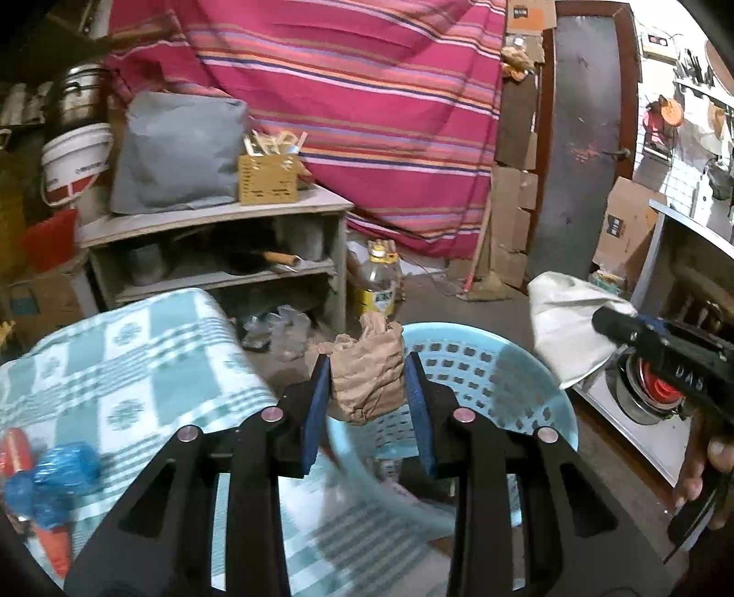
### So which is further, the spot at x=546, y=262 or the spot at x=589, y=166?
the spot at x=546, y=262

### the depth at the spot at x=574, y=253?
1197 mm

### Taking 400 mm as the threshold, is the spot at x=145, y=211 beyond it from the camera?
yes

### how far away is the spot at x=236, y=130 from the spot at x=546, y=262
1574 mm

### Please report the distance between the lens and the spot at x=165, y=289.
664 mm

